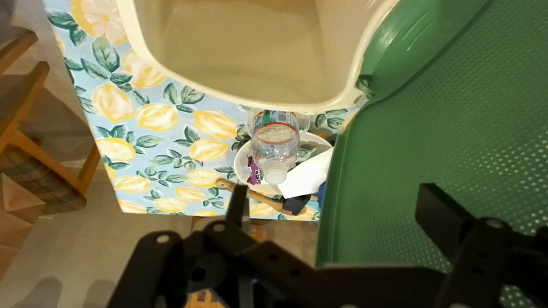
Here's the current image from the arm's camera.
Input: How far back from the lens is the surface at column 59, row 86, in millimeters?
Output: Approx. 1460mm.
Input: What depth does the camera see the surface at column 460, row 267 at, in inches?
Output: Approx. 3.4in.
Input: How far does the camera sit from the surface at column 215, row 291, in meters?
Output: Approx. 0.114m.
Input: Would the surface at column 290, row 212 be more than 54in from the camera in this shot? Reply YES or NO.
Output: NO.
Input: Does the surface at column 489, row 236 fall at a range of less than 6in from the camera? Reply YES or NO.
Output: YES.
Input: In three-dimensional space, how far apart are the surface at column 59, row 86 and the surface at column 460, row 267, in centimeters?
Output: Approx. 177.1cm.
